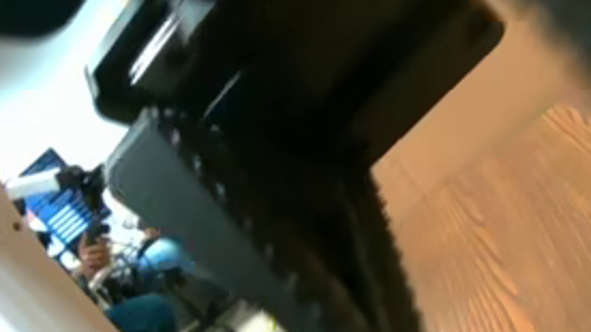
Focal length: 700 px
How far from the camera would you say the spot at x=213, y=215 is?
About 12.6 cm
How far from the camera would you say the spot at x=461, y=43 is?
About 15.7 cm
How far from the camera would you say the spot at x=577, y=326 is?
About 50.3 cm
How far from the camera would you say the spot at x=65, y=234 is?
About 245.7 cm
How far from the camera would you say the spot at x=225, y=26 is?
About 13.1 cm
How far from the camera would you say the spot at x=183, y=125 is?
About 13.4 cm
